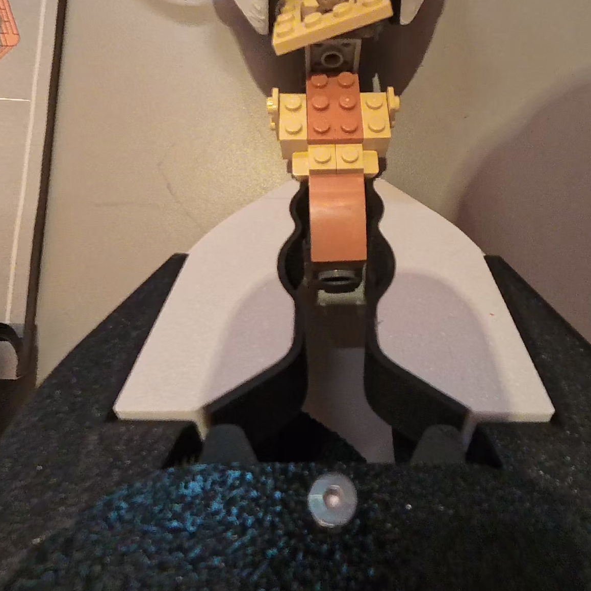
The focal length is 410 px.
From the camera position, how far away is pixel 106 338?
8.0 centimetres

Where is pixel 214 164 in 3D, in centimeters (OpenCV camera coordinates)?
(-3.1, -5.4, 15.9)

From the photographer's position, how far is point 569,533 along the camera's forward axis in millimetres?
49

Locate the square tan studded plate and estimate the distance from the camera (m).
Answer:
(333, 15), 0.096 m

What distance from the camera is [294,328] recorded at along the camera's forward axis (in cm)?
7.9

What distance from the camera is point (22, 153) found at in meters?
0.157

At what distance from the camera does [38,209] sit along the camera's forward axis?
0.528ft

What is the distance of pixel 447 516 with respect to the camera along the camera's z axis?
0.052 meters

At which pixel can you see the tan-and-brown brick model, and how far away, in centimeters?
[334,122], 11.1 centimeters

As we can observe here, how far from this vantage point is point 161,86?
15.5 centimetres

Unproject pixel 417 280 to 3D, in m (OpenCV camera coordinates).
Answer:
(0.026, -0.005, 0.086)

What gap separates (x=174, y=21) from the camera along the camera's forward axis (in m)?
0.152
